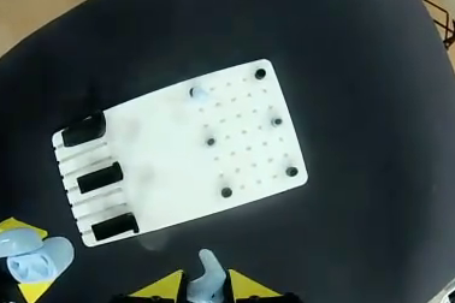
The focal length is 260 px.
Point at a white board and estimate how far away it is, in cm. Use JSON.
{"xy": [211, 135], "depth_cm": 28.7}
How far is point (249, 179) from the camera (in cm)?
29.2
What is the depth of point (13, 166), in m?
0.295
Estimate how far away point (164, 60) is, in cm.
28.4
